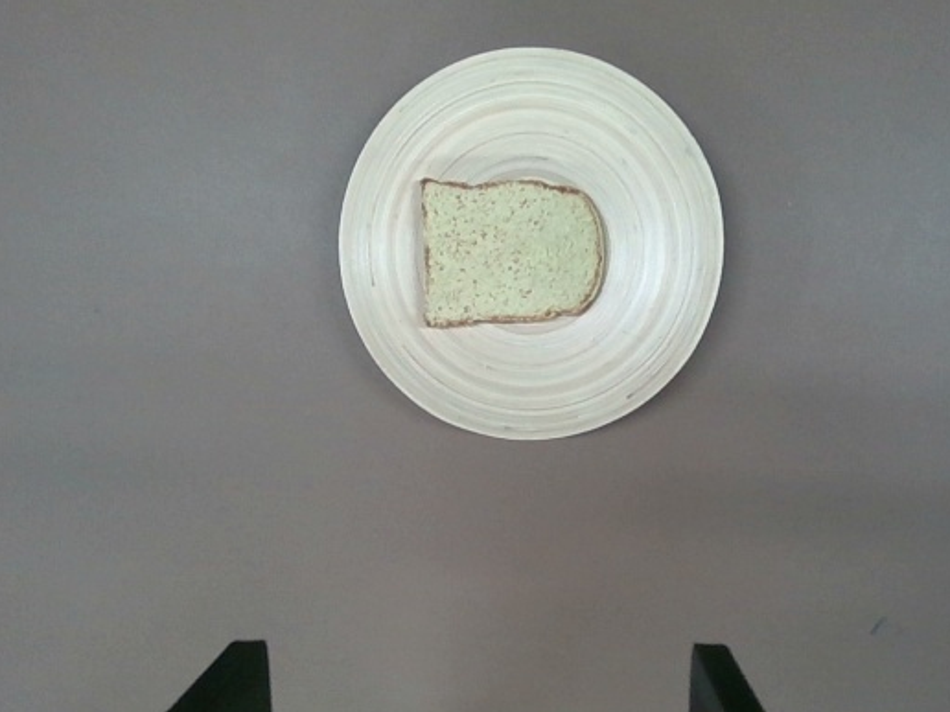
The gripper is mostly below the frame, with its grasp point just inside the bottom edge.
Would the toast remain out ahead of the end effector after it moves 20 cm forward? Yes or no? Answer: yes
In the hand cam, gripper up or down to aim squarely at the toast? Answer: up
